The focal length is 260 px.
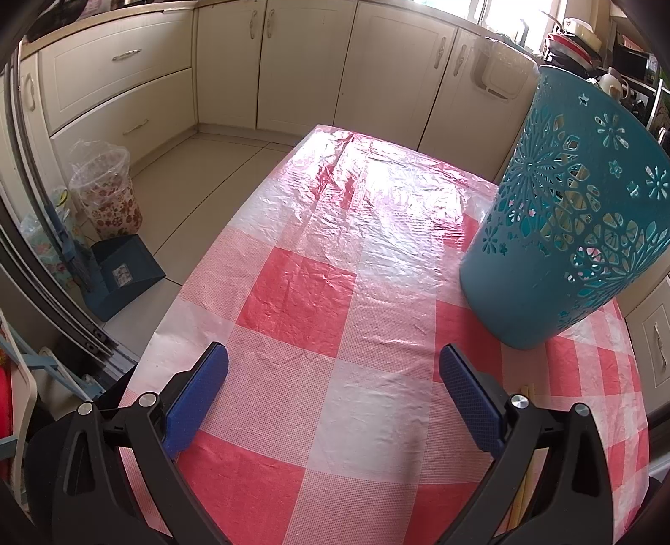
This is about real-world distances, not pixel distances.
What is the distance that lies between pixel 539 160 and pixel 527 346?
121 millimetres

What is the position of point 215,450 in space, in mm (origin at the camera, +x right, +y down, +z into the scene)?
(-50, 75, 82)

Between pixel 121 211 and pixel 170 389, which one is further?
pixel 121 211

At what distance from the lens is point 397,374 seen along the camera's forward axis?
0.400 feet

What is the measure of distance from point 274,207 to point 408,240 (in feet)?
0.326

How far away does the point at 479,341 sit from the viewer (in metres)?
0.143

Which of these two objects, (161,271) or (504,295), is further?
(161,271)

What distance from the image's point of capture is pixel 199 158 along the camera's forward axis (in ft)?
3.165

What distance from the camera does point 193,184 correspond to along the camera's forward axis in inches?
33.33

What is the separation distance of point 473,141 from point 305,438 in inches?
43.44

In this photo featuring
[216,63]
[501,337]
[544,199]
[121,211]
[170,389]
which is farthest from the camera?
[216,63]

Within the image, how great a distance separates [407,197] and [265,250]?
139mm

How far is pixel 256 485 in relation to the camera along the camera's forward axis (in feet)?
0.253

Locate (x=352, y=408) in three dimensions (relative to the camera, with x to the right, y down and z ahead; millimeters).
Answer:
(8, 62, 108)

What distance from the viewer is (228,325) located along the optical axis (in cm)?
11.9

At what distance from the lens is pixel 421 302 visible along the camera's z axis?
153mm

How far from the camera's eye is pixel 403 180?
239mm

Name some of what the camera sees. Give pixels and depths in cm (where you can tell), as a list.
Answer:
- blue dustpan [124,273]: 55.4 cm
- basket [559,235]
- bagged floral bin [105,188]
